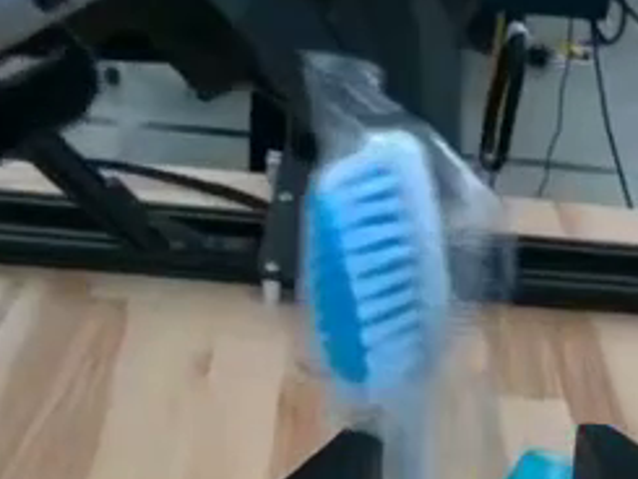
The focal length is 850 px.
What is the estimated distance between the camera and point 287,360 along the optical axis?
0.527m

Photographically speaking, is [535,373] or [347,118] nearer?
[347,118]

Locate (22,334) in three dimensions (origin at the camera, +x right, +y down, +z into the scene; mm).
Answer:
(-181, 59, 535)

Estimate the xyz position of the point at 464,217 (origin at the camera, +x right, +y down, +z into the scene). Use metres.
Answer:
(0.020, -0.003, 0.113)

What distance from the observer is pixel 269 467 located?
17.53 inches

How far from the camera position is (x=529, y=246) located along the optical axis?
0.641 metres

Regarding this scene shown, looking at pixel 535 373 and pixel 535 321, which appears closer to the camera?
pixel 535 373

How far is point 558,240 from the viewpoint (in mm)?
651

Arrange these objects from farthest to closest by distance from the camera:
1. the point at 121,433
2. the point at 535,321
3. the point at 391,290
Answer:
the point at 535,321
the point at 121,433
the point at 391,290

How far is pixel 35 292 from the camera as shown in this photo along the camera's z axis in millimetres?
574

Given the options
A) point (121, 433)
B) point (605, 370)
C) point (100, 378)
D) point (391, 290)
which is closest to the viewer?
point (391, 290)

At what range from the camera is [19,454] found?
44.4 cm

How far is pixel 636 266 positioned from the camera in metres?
0.636

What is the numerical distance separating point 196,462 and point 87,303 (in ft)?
0.553

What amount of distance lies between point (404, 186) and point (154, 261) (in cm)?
50.7

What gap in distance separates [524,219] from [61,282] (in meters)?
0.365

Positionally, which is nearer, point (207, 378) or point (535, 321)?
point (207, 378)

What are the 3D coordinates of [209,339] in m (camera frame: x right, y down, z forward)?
(-0.068, 0.064, 0.542)

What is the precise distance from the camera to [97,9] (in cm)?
17.0

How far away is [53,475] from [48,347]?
4.32 inches

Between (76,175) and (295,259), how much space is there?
151 mm

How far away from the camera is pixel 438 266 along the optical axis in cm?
10.4

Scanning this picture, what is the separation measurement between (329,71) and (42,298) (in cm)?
49.1
